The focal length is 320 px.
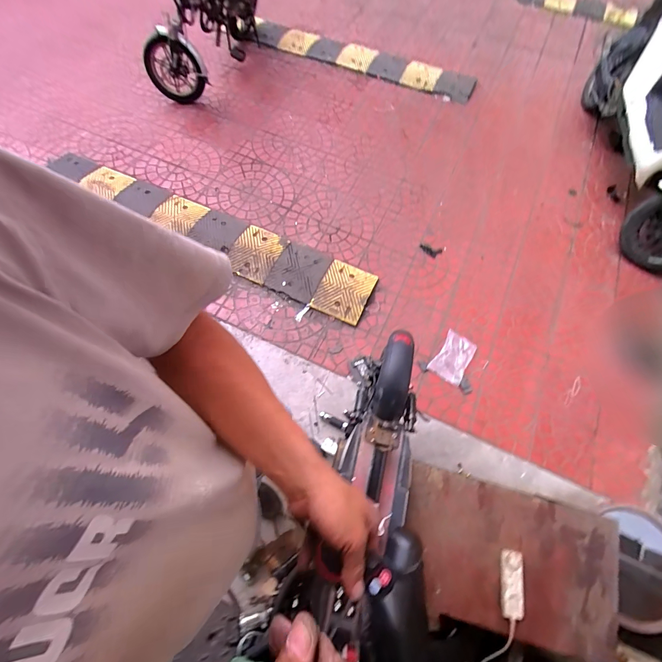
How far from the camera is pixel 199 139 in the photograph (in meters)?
1.91

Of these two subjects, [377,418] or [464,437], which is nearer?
[377,418]

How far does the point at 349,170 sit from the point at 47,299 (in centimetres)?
201.3

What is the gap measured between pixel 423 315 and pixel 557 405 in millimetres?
695

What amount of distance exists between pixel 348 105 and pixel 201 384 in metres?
2.38

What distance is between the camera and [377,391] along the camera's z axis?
35.77 inches

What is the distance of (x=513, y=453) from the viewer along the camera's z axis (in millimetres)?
1296

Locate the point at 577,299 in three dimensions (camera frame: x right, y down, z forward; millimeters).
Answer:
(1240, -158, 1589)

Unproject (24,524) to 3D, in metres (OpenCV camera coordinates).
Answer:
(-0.153, 0.097, 0.158)

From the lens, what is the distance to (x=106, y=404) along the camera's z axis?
0.21 meters

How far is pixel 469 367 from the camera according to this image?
144.0cm

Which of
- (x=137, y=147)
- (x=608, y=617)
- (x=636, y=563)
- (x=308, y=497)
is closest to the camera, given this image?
(x=308, y=497)

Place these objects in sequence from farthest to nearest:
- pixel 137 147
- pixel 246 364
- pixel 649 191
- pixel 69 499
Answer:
pixel 137 147 → pixel 649 191 → pixel 246 364 → pixel 69 499

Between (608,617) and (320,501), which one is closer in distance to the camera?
(320,501)

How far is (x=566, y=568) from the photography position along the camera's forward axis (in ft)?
2.78

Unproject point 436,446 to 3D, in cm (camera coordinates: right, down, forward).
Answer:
(42.8, 47.0, 128.4)

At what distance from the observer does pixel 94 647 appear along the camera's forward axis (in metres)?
0.21

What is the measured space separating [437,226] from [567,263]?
71.2cm

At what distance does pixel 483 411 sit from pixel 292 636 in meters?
1.36

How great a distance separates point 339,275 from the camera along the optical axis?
1577mm

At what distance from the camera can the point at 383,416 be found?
3.121ft

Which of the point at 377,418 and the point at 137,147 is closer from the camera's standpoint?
the point at 377,418

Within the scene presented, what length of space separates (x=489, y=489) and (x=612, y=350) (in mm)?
1080
